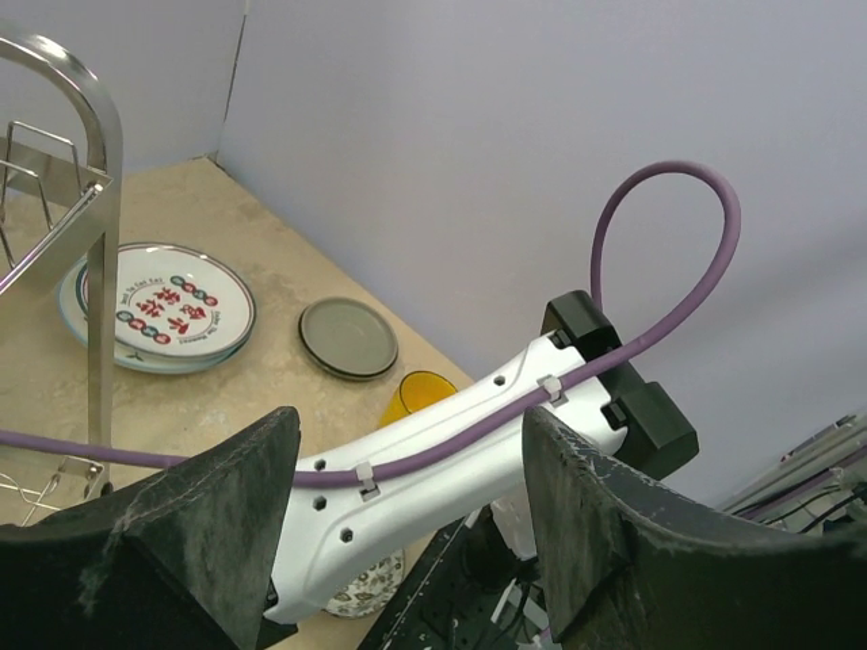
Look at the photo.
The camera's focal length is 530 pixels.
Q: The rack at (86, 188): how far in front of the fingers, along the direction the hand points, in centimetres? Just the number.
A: 16.0
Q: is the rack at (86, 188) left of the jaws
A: yes
